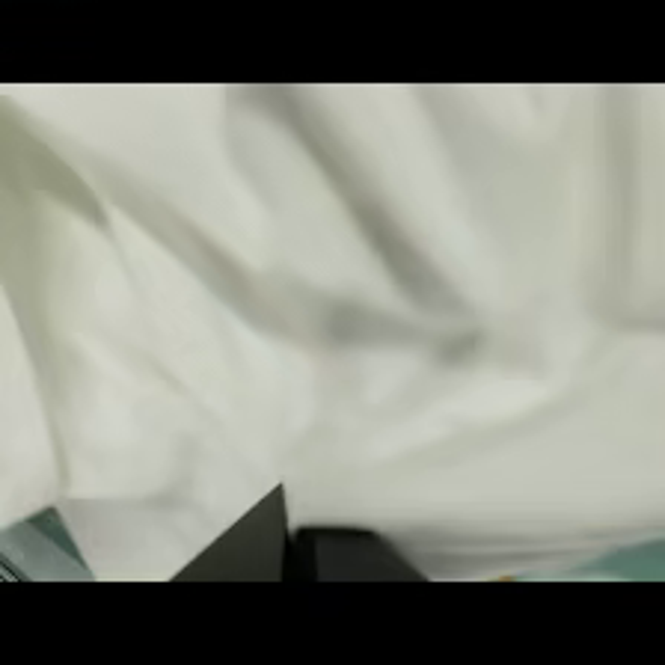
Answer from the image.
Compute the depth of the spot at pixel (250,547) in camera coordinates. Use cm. It's about 14.7 cm away.
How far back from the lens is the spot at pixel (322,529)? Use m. Depth: 0.159 m.
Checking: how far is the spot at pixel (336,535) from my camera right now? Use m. Depth: 0.154 m.
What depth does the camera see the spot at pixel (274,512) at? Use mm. Around 170 mm.
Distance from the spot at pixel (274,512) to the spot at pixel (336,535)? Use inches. I get 0.9 in.
